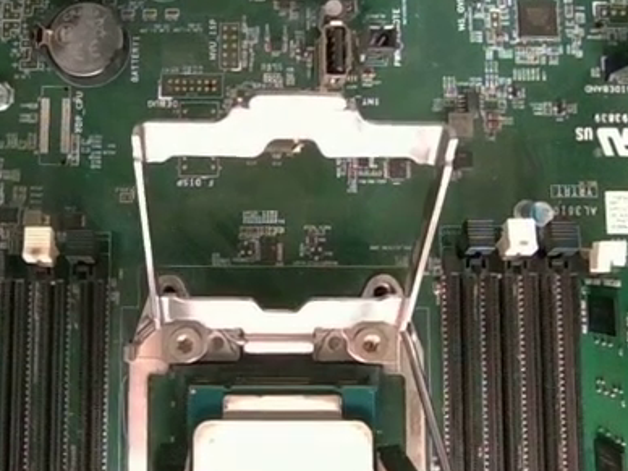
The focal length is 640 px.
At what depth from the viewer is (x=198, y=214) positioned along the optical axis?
16.7cm

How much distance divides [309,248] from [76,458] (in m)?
0.080

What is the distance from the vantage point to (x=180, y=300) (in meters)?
0.156

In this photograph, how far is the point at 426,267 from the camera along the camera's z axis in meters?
0.173

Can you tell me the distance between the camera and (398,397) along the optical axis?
0.555 ft

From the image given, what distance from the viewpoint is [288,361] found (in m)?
0.163

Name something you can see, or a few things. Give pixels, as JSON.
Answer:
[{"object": "cpu cover", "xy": [285, 135]}]

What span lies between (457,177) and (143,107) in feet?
0.282

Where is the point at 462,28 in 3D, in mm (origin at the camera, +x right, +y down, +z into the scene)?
(40, -57, 177)

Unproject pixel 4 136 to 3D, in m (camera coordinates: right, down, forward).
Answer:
(-0.083, -0.026, 0.162)

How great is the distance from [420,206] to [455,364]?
0.041m

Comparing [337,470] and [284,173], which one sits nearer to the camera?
[337,470]

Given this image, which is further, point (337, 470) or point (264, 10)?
point (264, 10)

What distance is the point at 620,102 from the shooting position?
18.1 cm

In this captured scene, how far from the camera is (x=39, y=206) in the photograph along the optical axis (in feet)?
0.532

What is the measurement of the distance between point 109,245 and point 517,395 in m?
0.111

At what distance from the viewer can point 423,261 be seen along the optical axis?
169 mm

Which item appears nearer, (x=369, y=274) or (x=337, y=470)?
(x=337, y=470)
